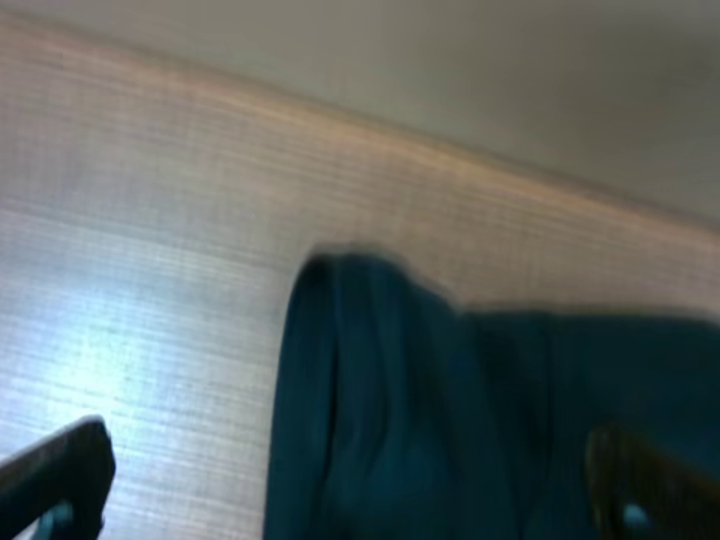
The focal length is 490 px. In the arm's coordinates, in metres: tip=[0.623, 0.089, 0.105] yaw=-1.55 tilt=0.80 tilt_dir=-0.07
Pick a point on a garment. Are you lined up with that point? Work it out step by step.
Garment: at (443, 404)
Going straight down, the gripper lands at: (323, 441)
Gap right in the image ≈ 0.050 m
Gap up in the image ≈ 0.015 m
Image right, in the arm's axes = (cos(yaw), sin(yaw)) = (cos(-1.55), sin(-1.55)) = (0.021, -1.000)
Image up, in the arm's axes = (-sin(yaw), cos(yaw)) = (1.000, 0.021)
Move = gap right × image right + gap up × image up = 0.050 × (0.021, -1.000) + 0.015 × (1.000, 0.021) = (0.016, -0.050) m
Goal = tip + move = (0.623, 0.089) + (0.016, -0.050) = (0.639, 0.039) m
Length of the move = √(0.016² + (-0.050)²) = 0.052 m
Lined up (within 0.02 m)? 0.052 ≥ 0.02, so no
